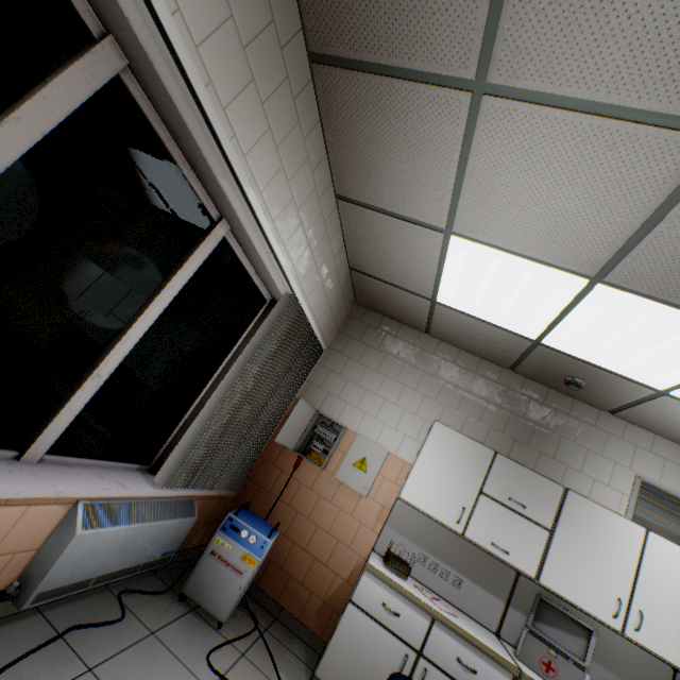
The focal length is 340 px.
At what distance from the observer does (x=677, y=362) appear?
244cm

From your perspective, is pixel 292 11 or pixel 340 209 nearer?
pixel 292 11

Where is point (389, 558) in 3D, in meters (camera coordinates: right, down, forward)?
(0.42, 1.88, 2.92)

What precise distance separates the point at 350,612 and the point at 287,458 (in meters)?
1.54

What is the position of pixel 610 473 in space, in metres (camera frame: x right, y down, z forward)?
(2.62, 1.29, 3.30)

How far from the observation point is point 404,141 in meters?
2.07

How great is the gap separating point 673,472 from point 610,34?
3.78m

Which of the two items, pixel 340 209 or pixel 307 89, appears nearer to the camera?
pixel 307 89

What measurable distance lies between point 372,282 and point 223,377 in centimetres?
189

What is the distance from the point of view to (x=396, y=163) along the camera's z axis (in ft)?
7.33

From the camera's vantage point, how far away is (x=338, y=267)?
3.53m

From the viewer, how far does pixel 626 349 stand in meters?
2.58

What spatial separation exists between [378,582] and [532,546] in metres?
1.30

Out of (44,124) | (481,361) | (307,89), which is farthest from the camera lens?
(481,361)

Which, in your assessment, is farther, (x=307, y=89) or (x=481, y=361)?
(x=481, y=361)

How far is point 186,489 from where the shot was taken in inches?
103

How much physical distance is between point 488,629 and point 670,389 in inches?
99.5

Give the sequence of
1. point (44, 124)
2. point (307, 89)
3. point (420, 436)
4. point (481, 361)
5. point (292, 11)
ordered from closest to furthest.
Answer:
point (44, 124) → point (292, 11) → point (307, 89) → point (420, 436) → point (481, 361)

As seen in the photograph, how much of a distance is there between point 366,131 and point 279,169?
60cm

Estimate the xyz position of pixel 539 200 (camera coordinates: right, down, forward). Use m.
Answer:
(1.14, -0.80, 1.94)

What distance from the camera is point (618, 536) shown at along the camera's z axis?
2750 millimetres

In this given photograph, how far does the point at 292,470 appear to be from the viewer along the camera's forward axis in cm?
373

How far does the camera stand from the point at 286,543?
3447 mm
